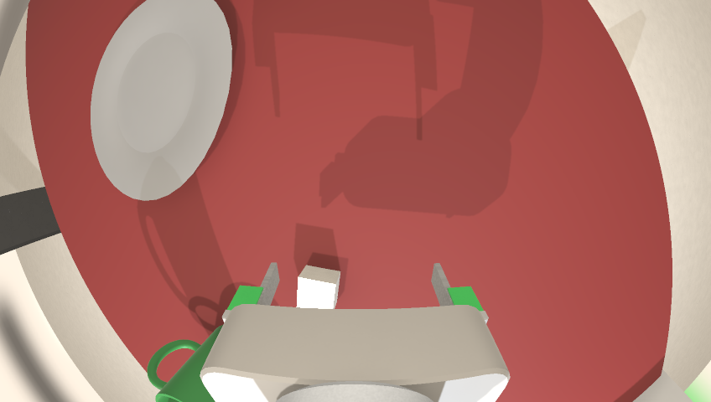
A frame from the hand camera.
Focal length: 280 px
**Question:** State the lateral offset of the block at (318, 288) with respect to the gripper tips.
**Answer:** Left: 0.029 meters.

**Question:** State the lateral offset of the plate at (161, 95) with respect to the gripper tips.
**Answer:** Left: 0.189 meters.

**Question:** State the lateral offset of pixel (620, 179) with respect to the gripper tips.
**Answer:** Right: 0.257 meters.

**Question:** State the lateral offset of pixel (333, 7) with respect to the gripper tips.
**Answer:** Left: 0.018 meters.

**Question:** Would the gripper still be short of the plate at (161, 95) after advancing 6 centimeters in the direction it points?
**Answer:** Yep.

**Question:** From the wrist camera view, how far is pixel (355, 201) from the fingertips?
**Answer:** 0.067 meters.

